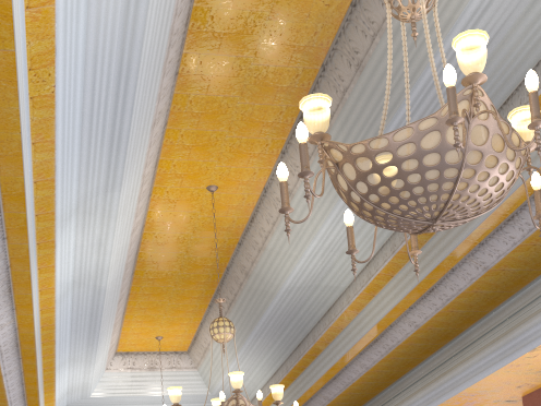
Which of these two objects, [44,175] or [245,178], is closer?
[44,175]

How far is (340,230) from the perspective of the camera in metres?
7.51

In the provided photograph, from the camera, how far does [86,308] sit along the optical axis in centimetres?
867

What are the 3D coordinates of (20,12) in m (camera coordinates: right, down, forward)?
(-1.03, -0.74, 4.26)

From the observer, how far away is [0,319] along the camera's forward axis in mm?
6903

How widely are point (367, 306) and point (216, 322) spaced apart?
1.47m

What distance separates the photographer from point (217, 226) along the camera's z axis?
335 inches

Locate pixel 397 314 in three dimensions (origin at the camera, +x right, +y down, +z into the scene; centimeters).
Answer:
(104, 89, 776)

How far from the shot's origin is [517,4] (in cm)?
511

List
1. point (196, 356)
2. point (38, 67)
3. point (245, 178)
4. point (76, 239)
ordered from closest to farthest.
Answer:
point (38, 67)
point (76, 239)
point (245, 178)
point (196, 356)

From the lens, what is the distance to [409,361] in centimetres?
877

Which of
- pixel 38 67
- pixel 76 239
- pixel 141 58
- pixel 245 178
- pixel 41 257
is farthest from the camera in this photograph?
pixel 245 178

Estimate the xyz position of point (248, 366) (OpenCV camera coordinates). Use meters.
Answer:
(-0.26, 1.84, 10.87)

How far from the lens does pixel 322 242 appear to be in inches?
304

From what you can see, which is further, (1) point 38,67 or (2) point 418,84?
(2) point 418,84

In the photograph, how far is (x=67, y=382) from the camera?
35.5 ft

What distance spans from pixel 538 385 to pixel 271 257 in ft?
8.37

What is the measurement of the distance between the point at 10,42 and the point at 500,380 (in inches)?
187

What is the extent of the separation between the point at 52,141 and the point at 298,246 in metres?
3.04

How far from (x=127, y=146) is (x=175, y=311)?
4609mm

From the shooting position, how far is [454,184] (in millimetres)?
3288

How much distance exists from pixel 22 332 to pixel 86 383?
12.6ft

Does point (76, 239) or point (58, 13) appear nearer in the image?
point (58, 13)
